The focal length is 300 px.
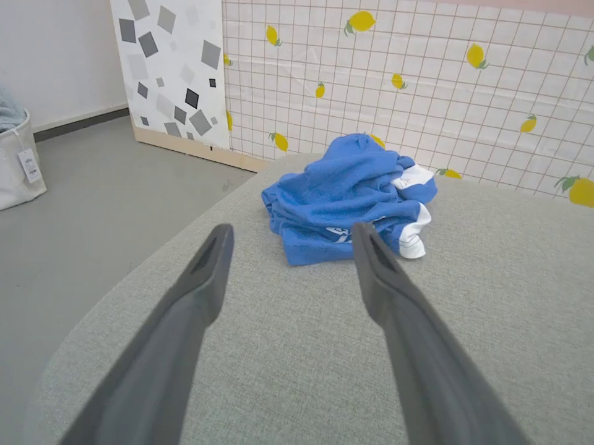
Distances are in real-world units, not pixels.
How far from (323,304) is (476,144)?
847mm

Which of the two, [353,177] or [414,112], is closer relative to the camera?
[353,177]

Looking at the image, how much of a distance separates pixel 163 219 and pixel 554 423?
1.001m

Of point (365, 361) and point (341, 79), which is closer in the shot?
point (365, 361)

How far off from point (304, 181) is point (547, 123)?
2.756 feet

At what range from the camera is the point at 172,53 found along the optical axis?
1099mm

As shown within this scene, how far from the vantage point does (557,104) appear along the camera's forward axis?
763 millimetres

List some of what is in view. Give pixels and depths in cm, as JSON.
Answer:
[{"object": "garment", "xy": [345, 198], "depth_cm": 30.6}]

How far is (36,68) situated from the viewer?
1.254 meters

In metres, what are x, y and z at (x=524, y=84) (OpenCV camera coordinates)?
(0.579, -0.351, 0.770)

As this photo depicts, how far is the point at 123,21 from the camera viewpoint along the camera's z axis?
3.617ft

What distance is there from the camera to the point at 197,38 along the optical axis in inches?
40.56

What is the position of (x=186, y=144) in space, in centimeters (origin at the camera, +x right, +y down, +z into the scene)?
(-49.5, -35.0, 132.1)

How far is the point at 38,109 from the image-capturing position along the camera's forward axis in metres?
1.325

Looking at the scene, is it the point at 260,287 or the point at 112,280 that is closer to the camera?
the point at 260,287

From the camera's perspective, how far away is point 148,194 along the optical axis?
3.589ft

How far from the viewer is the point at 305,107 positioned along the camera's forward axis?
1020 millimetres

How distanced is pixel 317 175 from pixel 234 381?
0.190 m
